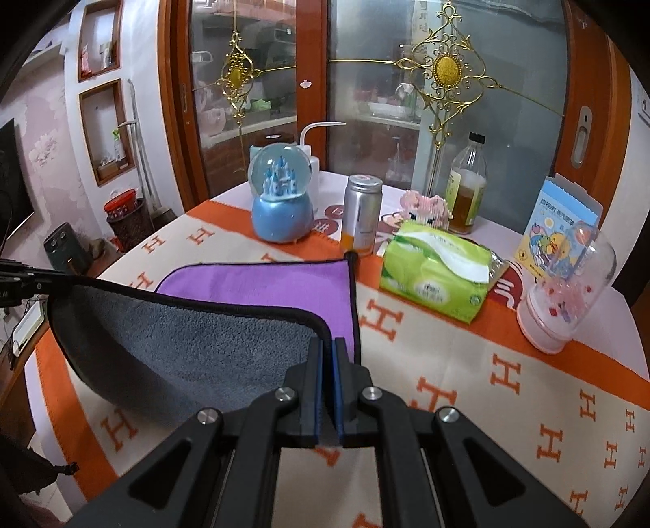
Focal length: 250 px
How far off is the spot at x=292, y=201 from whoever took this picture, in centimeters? about 35.5 cm
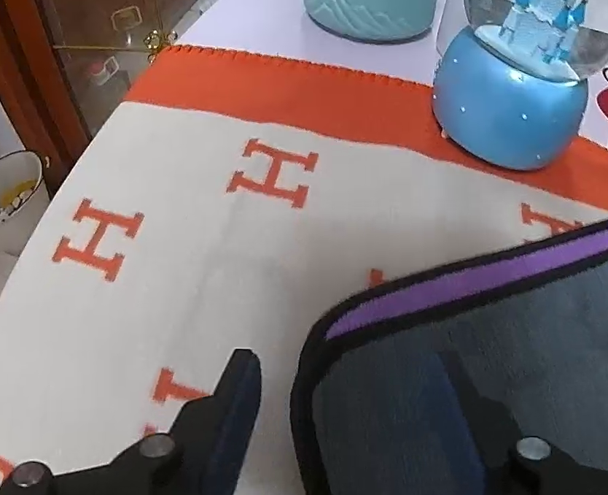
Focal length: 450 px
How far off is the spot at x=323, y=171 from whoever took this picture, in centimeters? about 26.1 cm
